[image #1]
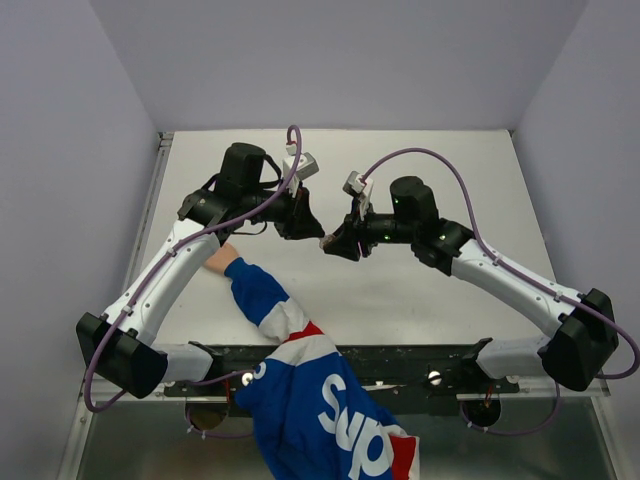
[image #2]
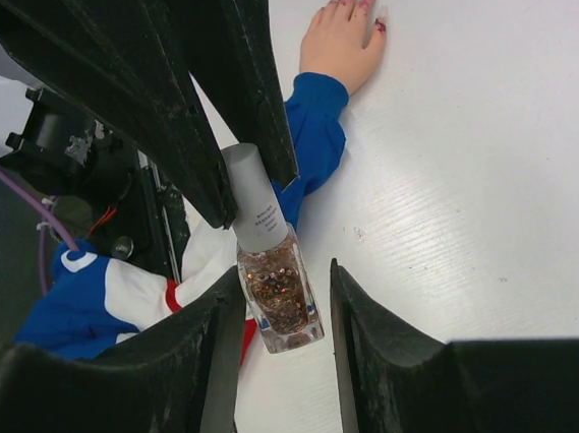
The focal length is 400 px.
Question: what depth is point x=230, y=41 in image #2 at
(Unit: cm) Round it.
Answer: 9

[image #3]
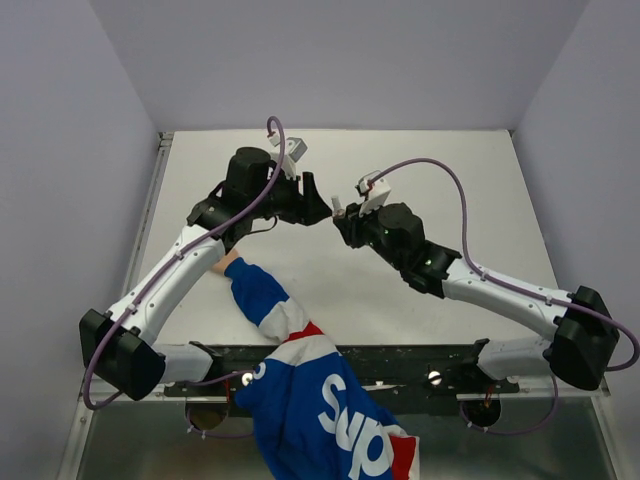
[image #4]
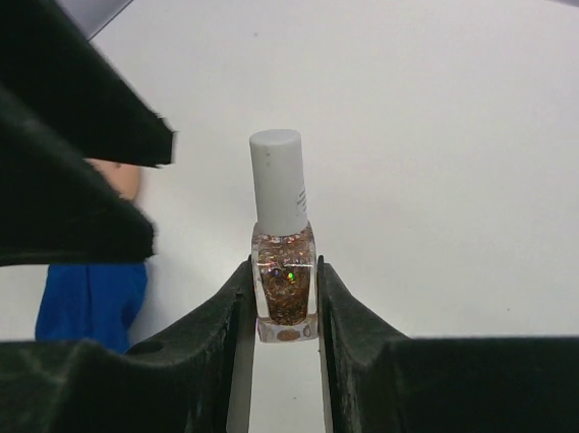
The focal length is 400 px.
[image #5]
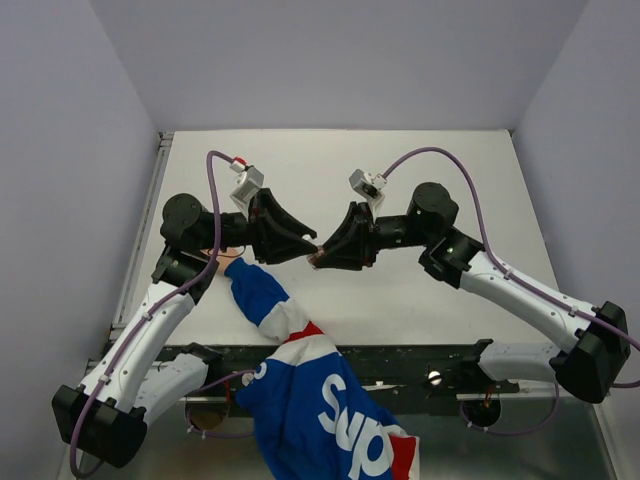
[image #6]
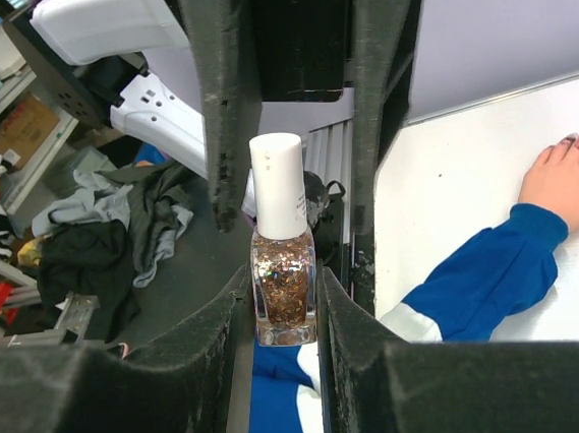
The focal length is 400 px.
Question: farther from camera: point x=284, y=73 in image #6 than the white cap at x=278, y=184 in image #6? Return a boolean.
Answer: true

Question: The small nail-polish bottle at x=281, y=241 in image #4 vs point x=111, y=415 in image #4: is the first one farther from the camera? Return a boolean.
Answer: true

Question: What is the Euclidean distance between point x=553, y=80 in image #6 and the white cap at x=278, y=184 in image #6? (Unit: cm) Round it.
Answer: 65

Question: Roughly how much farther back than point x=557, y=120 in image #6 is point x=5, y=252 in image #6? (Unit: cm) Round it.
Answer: 118

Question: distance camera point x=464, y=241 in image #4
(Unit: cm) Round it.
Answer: 36

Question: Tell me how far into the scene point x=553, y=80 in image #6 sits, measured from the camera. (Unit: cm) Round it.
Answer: 59

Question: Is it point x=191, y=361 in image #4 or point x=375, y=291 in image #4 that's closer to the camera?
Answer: point x=191, y=361 in image #4

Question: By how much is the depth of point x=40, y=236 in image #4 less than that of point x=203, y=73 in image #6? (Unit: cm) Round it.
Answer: 3

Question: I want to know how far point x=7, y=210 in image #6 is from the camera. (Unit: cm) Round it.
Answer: 174

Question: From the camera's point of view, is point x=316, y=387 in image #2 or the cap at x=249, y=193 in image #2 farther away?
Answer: point x=316, y=387 in image #2

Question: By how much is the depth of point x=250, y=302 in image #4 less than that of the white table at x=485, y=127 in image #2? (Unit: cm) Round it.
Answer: 25

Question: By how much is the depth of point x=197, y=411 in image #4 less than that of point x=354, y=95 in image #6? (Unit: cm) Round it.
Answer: 5

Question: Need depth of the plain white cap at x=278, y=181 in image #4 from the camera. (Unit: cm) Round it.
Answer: 12

